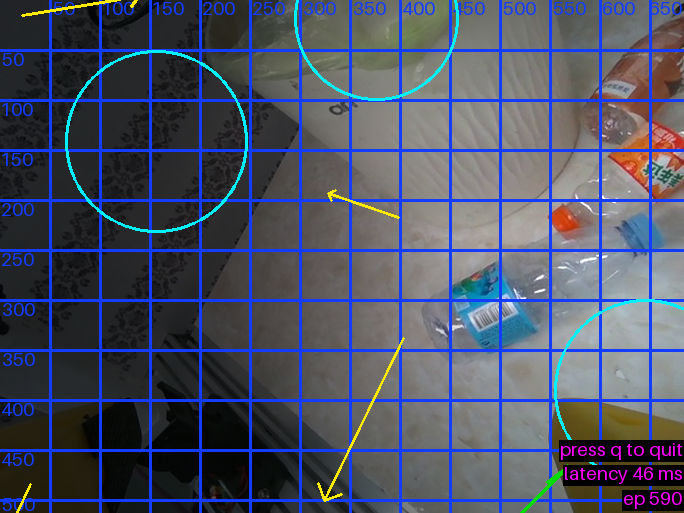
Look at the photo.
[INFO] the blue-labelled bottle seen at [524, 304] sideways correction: Right 0.148 m
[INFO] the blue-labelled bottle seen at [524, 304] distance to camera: 0.340 m
